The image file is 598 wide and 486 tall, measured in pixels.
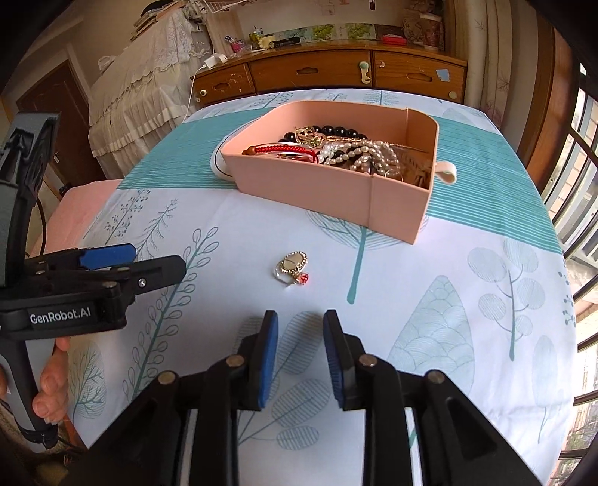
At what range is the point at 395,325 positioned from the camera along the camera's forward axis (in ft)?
0.40

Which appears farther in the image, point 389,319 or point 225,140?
point 225,140

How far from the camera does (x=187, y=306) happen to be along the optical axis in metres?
0.15

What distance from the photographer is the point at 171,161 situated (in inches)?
12.10

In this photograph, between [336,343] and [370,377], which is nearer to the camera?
[370,377]

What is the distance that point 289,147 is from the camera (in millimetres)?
157

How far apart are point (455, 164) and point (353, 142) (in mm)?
114

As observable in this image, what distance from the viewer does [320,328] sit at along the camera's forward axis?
0.13m

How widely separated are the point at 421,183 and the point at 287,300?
0.426 ft

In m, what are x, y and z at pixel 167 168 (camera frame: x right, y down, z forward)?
(-0.208, -0.141, 0.296)

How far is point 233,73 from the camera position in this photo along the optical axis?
71.6 centimetres

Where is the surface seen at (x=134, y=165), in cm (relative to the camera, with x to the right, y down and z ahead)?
(-121.9, -68.0, 125.7)

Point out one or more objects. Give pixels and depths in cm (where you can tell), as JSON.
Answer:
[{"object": "pink tray", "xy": [318, 187], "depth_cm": 15.5}, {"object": "lace-covered bed", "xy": [142, 93]}, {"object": "red charm", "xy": [302, 279], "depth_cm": 14.5}]

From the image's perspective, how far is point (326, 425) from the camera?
98 mm

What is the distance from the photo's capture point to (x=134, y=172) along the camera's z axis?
0.34 m

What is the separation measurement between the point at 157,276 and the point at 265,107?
0.37 meters

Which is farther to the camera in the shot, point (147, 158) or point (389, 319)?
point (147, 158)

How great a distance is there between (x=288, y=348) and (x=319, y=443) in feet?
0.20
